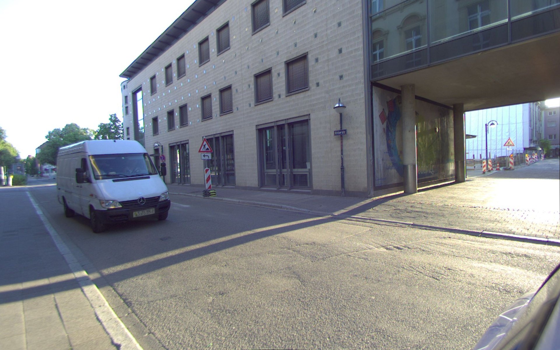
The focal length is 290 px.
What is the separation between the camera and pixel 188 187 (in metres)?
20.7

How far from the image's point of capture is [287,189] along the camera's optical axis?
1403 centimetres

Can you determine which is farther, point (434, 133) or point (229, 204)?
point (434, 133)

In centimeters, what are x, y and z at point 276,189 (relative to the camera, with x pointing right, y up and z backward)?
(3, -85, -1455)

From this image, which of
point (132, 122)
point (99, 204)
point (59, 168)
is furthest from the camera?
point (132, 122)

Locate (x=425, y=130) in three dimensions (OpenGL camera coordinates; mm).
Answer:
(7218, 1919, -14020)

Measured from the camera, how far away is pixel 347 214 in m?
8.51

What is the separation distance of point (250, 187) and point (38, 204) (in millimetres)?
11129

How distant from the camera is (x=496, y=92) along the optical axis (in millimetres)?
14035

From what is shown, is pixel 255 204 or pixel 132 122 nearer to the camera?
pixel 255 204

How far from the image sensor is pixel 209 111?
63.6 ft

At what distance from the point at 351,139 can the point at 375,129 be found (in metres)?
0.94

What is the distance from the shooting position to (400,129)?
12.3 m

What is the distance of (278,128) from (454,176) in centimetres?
1085

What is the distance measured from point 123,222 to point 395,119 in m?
10.6

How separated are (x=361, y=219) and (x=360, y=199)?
263 cm

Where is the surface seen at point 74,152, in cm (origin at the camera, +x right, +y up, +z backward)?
(-624, 56, -897)

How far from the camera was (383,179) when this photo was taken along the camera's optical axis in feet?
36.9

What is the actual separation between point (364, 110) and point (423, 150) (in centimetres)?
518

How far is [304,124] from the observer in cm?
1495

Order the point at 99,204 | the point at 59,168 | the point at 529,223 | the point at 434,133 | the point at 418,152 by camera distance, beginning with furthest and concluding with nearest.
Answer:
the point at 434,133 → the point at 418,152 → the point at 59,168 → the point at 99,204 → the point at 529,223

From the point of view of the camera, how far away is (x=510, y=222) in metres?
6.30

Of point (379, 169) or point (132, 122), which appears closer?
point (379, 169)
